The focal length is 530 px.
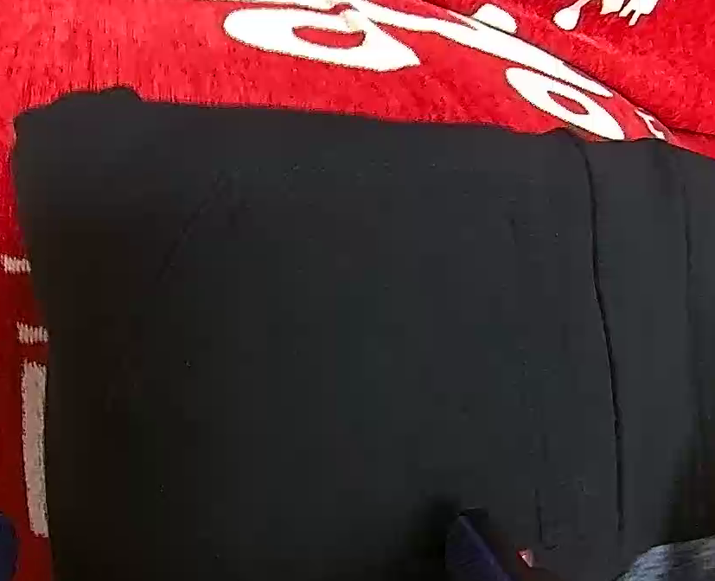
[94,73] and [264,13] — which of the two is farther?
[264,13]

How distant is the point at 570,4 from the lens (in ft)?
1.467

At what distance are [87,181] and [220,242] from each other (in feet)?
0.125

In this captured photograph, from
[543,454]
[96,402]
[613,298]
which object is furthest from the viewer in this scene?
[613,298]

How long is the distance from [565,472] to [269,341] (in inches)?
3.46

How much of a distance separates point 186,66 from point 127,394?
18.4cm

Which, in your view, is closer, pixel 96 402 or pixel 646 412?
pixel 96 402

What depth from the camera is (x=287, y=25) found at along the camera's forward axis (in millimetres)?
281

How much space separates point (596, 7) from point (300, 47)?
1.204 ft

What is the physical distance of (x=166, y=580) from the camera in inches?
3.80

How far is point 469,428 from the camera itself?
0.413ft

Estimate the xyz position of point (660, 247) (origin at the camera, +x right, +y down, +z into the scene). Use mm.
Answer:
(113, -19, 175)

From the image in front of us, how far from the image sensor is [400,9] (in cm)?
34.2

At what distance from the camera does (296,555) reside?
104 mm

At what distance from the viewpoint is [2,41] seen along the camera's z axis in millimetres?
207

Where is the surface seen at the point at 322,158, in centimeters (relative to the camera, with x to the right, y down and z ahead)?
(-0.8, -3.4, 13.7)

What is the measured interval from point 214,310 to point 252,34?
210 millimetres

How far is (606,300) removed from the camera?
155mm

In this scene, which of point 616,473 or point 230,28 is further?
point 230,28

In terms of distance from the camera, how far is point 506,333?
138 millimetres

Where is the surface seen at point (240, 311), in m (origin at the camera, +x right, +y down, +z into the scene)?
(-0.026, 0.005, 0.116)

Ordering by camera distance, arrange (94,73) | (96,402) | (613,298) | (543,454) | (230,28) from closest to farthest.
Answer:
(96,402)
(543,454)
(613,298)
(94,73)
(230,28)

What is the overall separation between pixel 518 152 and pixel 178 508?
14.4 centimetres
